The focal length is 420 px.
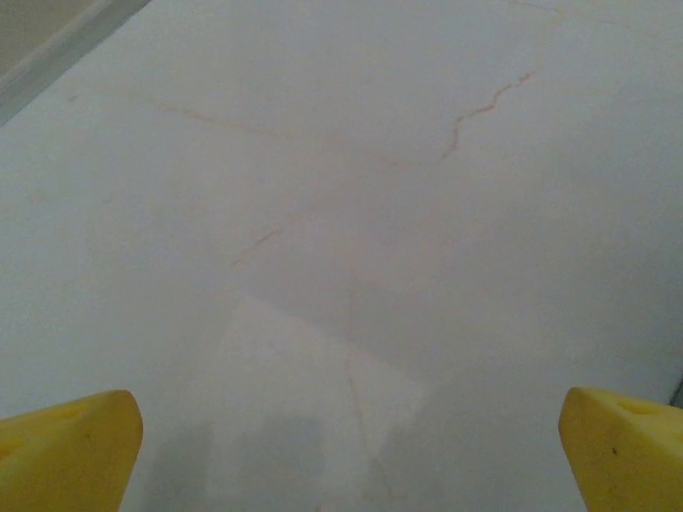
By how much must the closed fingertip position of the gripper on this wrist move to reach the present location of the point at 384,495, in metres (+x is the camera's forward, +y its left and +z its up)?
(0.050, -0.013, -0.048)

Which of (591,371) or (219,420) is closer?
(219,420)

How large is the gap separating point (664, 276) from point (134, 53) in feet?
0.92

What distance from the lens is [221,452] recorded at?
0.466 ft

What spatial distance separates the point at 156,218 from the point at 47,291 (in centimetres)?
4.8

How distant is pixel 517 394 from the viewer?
16.4cm

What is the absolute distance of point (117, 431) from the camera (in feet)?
0.28

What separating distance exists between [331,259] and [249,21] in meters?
0.15

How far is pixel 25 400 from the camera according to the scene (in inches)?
5.54

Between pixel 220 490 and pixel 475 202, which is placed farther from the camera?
pixel 475 202

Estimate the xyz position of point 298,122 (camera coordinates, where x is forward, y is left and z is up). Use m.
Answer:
(0.205, 0.021, 0.065)

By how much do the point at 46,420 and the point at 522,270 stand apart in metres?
0.18

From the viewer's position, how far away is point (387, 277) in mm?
177

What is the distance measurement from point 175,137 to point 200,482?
0.472 ft

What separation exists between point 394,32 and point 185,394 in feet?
0.72

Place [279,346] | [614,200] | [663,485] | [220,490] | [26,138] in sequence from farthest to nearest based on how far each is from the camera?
[614,200]
[26,138]
[279,346]
[220,490]
[663,485]

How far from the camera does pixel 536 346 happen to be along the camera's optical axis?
173 mm

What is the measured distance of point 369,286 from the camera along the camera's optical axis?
0.572 feet

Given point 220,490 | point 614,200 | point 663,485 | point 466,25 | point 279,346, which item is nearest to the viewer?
point 663,485

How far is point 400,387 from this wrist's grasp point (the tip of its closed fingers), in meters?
0.07

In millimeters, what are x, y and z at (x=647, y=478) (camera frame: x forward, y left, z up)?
(68, -50, -37)

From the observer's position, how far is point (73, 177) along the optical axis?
0.18m

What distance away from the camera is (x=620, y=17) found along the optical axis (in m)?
0.28

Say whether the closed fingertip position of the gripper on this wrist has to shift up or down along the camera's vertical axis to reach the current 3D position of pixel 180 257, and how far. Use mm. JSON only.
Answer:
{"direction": "up", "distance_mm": 34}

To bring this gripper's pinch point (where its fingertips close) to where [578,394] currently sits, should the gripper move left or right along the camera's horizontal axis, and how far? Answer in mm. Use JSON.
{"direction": "right", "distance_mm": 48}

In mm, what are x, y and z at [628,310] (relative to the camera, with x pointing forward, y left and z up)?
(186, -128, -25)

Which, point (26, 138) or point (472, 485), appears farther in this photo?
point (26, 138)
